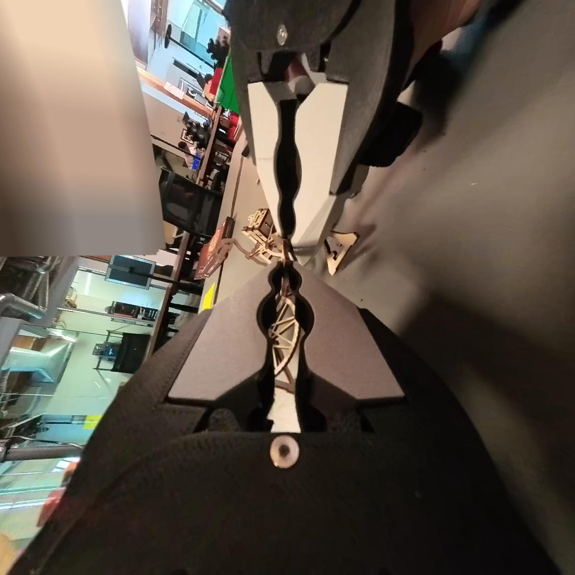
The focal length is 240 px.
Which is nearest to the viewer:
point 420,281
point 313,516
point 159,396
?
point 313,516

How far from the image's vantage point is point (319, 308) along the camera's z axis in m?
0.096

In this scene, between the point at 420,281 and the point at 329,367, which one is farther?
the point at 420,281

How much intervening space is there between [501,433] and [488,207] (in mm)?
84

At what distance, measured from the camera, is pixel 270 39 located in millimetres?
99

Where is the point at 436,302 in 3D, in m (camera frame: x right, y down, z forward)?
(0.066, 0.007, 0.107)

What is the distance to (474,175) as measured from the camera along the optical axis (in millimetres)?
107

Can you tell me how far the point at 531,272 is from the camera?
0.082 m

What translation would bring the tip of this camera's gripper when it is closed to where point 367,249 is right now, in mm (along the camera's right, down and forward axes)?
(50, -9, 0)

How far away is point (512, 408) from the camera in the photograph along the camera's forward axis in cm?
7.7

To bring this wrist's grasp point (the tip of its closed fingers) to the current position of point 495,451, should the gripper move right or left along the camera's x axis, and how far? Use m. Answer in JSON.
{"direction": "right", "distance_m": 0.067}

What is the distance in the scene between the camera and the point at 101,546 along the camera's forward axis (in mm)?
39

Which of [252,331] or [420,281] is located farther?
[420,281]

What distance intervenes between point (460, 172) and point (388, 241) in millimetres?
44

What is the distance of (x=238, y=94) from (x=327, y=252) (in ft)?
0.354

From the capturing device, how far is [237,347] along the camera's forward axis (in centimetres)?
7.9

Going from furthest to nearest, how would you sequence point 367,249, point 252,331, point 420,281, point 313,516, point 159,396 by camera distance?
point 367,249 → point 420,281 → point 252,331 → point 159,396 → point 313,516

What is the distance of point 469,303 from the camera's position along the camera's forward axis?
0.095 metres

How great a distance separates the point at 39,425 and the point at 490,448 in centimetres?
718.5

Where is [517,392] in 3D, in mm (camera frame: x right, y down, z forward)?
(74, 34, 78)

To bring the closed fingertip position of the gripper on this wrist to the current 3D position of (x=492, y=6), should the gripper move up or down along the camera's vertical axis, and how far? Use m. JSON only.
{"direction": "up", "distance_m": 0.121}

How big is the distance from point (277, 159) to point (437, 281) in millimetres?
102

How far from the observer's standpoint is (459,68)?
0.420 feet

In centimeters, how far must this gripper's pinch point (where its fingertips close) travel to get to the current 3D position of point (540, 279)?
11.1

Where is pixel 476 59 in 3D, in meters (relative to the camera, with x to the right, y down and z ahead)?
(0.094, -0.114, 0.120)

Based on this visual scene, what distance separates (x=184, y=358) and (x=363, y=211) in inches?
5.67

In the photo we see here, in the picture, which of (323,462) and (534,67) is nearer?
(323,462)
